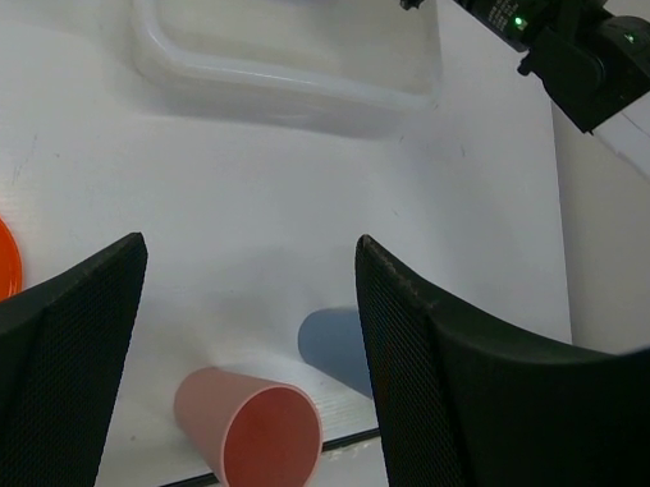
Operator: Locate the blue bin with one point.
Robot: not in this picture
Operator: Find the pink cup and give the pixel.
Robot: (248, 432)
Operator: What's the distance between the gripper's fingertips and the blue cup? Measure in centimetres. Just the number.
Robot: 35.6
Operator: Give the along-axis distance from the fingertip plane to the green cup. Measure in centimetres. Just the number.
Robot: not visible
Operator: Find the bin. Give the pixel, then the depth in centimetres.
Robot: (280, 87), 40.8 centimetres
